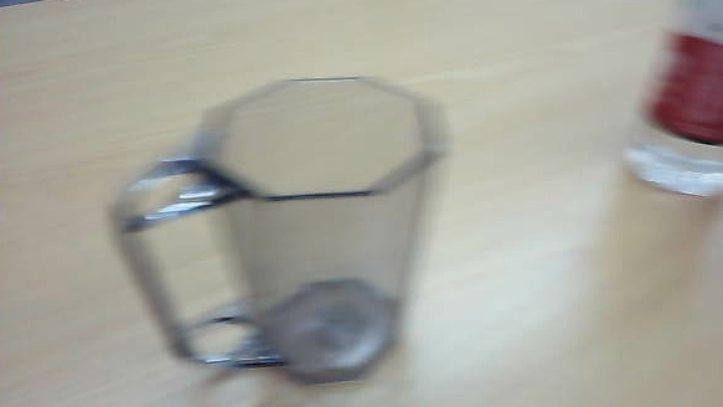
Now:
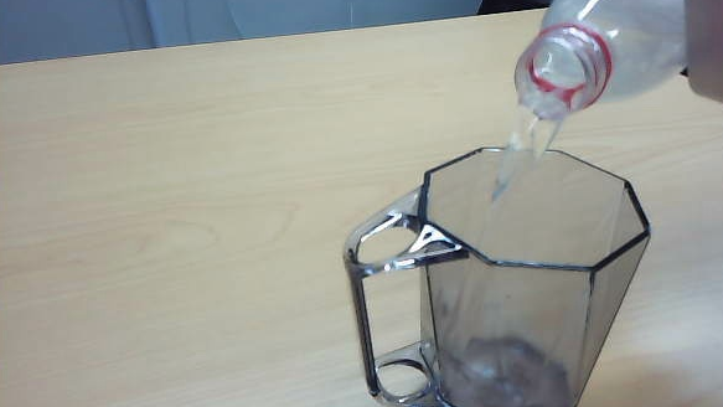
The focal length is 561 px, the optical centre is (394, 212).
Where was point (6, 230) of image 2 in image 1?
out of view
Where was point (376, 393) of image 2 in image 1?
[188, 356]
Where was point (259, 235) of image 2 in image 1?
[82, 206]
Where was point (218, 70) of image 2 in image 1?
[41, 30]
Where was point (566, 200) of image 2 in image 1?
[367, 129]
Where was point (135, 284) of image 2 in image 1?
out of view
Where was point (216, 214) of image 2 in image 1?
[31, 188]
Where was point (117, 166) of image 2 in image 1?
out of view
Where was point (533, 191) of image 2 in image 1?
[336, 124]
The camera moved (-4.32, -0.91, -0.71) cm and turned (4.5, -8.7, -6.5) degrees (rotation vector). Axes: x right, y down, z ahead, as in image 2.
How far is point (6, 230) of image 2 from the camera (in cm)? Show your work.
Match in image 1: out of view, so can't triangulate
Depth by eye ≈ 36.0 cm
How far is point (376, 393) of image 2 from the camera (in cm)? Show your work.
Match in image 1: (188, 356)
Lens distortion: small
With the camera's turn undone = (188, 356) rotated by (-4.5, 8.7, 6.5) degrees = (260, 377)
Parallax in x = 260 − 376 = -116 px
Pixels from centre = 260 − 394 = -134 px
Depth = (focal length × move right − pixels from centre × move ahead) ÷ parallax = (561 × (-4.32) − (-134) × (-0.71)) ÷ (-116) = (-2423.52 − 95.14) ÷ (-116) = -2518.66 ÷ (-116) = 21.7 cm
